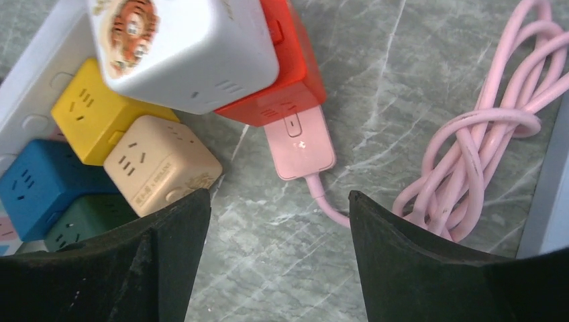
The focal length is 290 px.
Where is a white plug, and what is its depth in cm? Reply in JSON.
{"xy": [160, 164], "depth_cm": 20.1}
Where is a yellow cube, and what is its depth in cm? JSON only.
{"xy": [95, 114], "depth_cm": 20.9}
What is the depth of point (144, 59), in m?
0.106
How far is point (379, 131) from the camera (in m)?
0.223
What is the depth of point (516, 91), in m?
0.175
